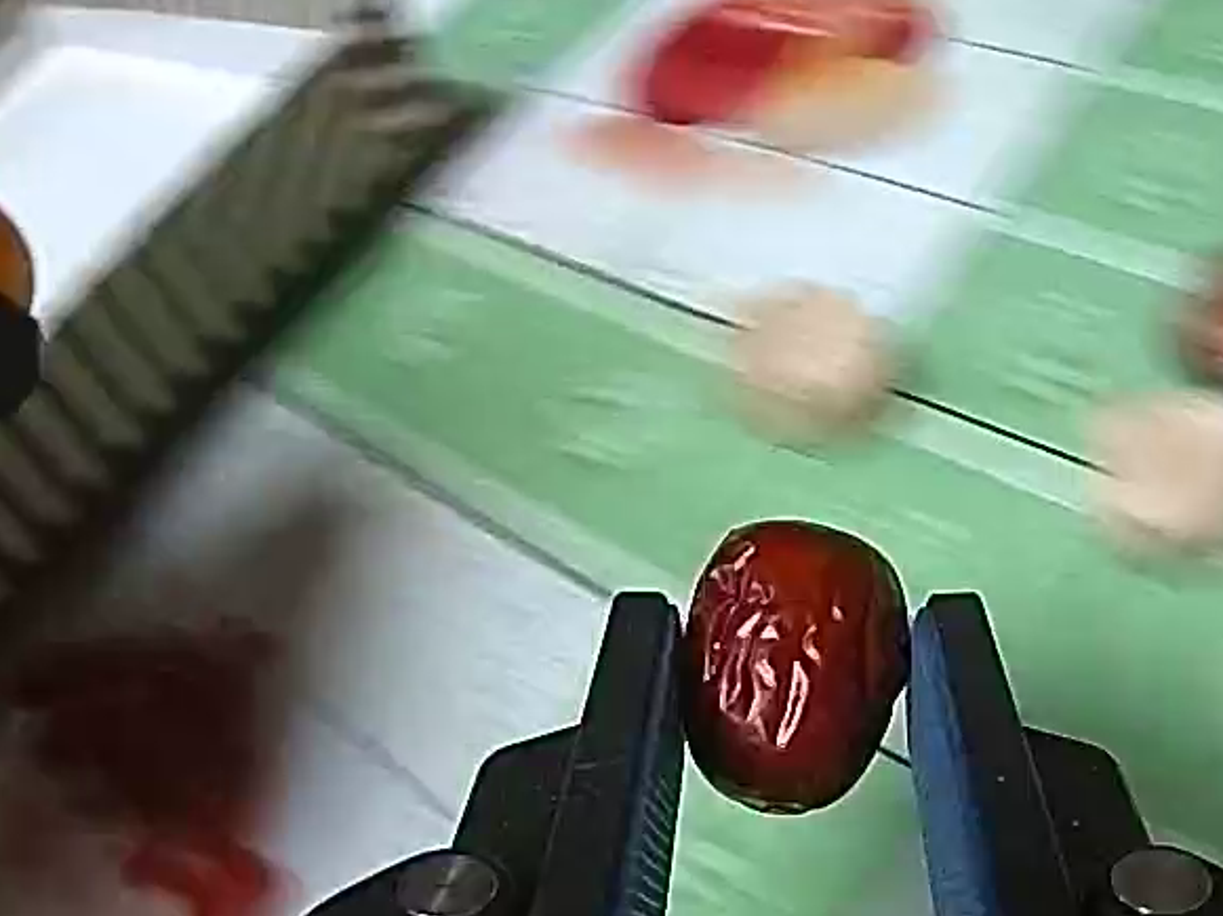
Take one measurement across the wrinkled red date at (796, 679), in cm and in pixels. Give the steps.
Physical size ~ 2.7 cm
Edge pixels: (796, 521), (796, 813)
Apparent size = 813 - 521 = 292 px
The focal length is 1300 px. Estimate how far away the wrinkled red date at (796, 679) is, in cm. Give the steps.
Distance from the camera = focal length * physical size / apparent size = 1300 * 2.7 / 292 = 12.0 cm
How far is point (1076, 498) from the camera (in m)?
0.210
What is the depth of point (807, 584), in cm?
11.5
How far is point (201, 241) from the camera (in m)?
0.258
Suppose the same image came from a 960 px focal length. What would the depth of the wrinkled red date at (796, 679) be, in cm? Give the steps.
Distance from the camera = focal length * physical size / apparent size = 960 * 2.7 / 292 = 8.9 cm
